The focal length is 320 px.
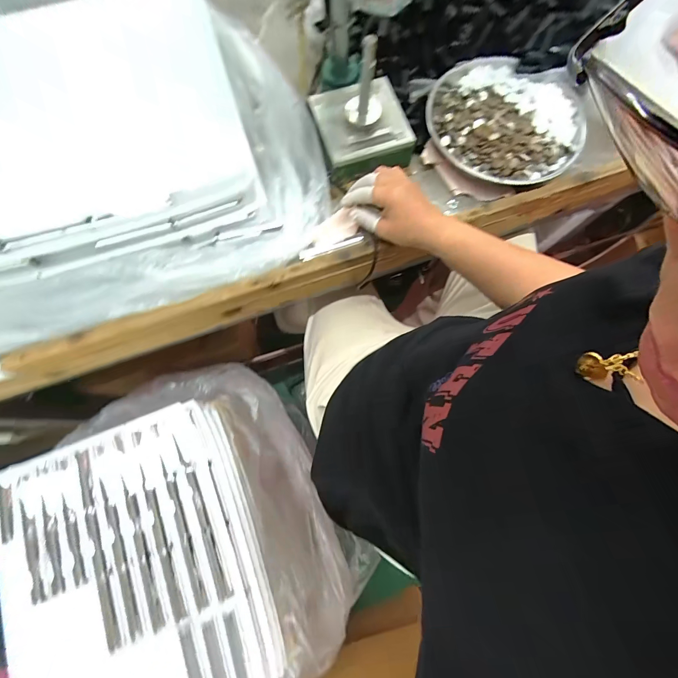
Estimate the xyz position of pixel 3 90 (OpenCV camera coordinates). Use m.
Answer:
(-0.449, -0.332, 0.426)

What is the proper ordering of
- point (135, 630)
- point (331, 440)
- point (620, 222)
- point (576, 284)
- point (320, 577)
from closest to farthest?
point (576, 284)
point (331, 440)
point (135, 630)
point (320, 577)
point (620, 222)

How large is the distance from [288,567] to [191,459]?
26.3 centimetres

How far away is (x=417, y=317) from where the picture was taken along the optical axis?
0.788 meters

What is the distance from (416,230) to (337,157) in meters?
0.163

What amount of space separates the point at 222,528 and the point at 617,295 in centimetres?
54.2

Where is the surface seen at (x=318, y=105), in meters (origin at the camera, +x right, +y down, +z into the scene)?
(-0.030, -0.330, 0.458)

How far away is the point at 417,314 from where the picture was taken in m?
0.772

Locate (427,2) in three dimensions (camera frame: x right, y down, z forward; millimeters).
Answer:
(130, -502, 489)

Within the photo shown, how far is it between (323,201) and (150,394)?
19.93 inches

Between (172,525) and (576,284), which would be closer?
(576,284)

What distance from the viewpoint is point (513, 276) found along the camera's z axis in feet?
1.397

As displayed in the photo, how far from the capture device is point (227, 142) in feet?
1.310

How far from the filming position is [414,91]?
1.692ft

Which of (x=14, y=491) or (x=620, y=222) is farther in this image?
(x=620, y=222)

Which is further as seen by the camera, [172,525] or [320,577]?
[320,577]

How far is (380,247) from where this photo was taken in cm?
44.3

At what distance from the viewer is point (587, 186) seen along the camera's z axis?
494mm

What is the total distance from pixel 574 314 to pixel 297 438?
63.6cm

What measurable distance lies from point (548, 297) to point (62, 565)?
2.260ft

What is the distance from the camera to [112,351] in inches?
17.27

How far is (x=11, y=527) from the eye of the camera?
45.5 cm

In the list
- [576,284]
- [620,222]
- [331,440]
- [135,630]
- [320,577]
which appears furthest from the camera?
[620,222]
